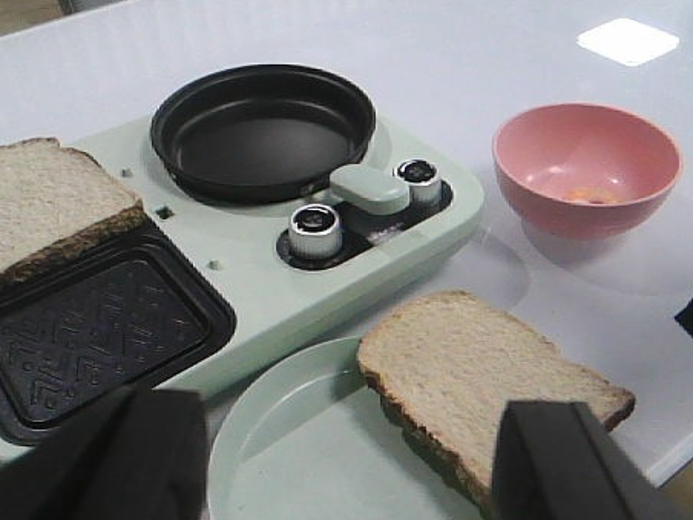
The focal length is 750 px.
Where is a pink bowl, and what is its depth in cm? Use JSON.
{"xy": [586, 171], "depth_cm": 60.7}
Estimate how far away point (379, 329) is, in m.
0.455
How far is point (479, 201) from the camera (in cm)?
51.5
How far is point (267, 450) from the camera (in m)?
0.435
